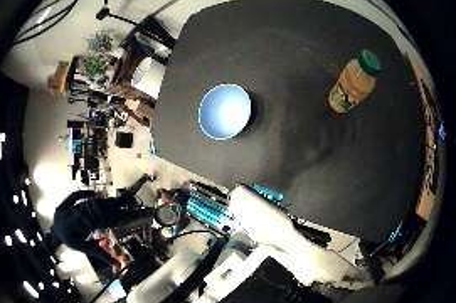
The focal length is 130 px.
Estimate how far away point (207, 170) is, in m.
0.462
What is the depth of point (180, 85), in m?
0.547
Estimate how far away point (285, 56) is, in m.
0.323
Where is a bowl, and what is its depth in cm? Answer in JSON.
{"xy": [224, 111], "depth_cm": 42.0}
